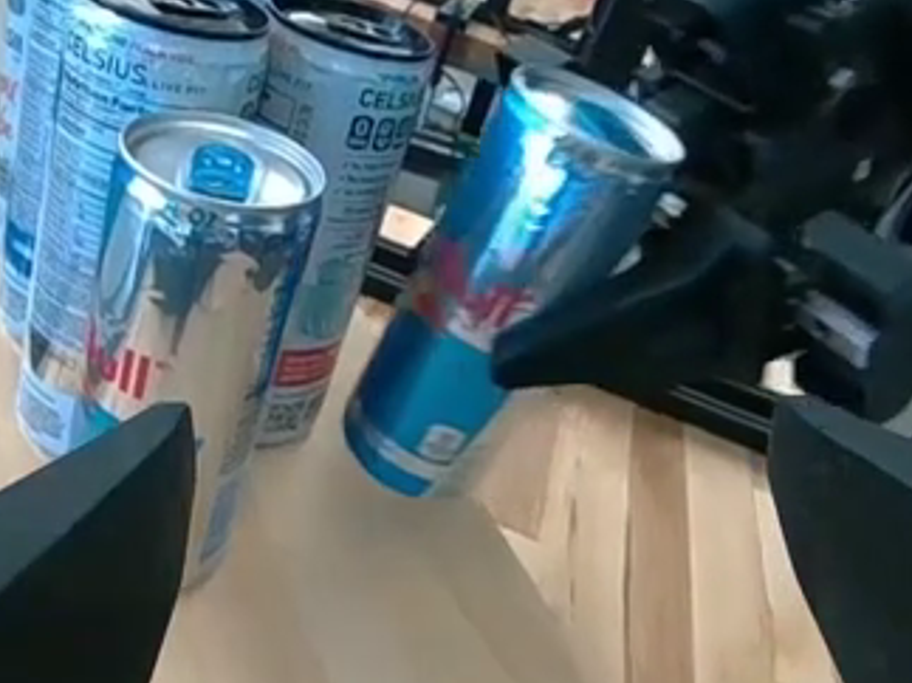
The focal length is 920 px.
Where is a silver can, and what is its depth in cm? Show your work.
Pixel: (216, 182)
Endpoints: (92, 320), (267, 368)
Apparent size = sqrt((267 - 92)^2 + (368 - 320)^2) = 181 px
True size ≈ 4.7 cm
Distance = focal length * true size / apparent size = 920 * 4.7 / 181 = 23.9 cm
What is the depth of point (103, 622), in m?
0.079
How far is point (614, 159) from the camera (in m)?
0.238
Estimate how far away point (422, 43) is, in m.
0.290
